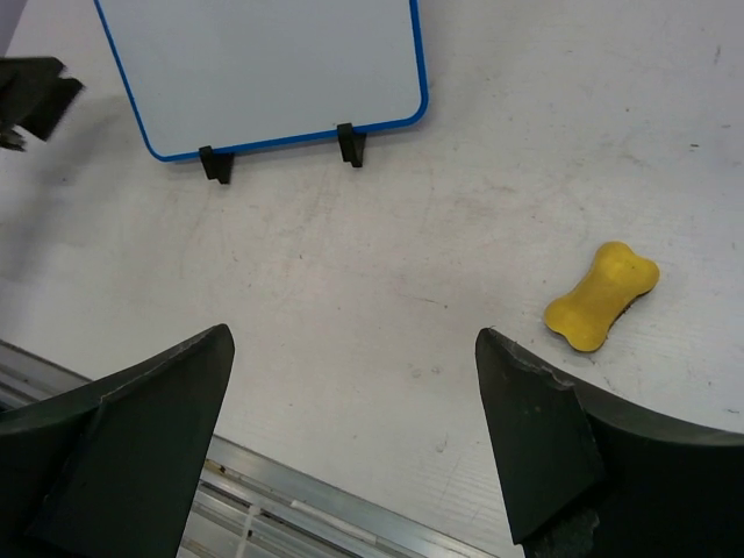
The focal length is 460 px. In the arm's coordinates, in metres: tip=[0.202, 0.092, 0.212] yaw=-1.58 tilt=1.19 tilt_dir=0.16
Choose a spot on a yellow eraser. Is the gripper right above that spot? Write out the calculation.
Yellow eraser: pixel (621, 276)
Going straight down, the gripper lands at: (469, 379)
Error right in the image ~ 0.103 m
Error up in the image ~ 0.061 m
Image right, in the arm's axes = (cos(yaw), sin(yaw)) = (cos(-1.58), sin(-1.58)) = (-0.009, -1.000)
Image up, in the arm's axes = (-sin(yaw), cos(yaw)) = (1.000, -0.009)
Move = error right * image right + error up * image up = 0.103 * (-0.009, -1.000) + 0.061 * (1.000, -0.009) = (0.060, -0.104) m
Target = tip + move = (0.202, 0.092) + (0.060, -0.104) = (0.262, -0.012) m
Length of the move = sqrt(0.060**2 + (-0.104)**2) = 0.120 m
Lined up (within 0.02 m)? 0.120 >= 0.02, so no
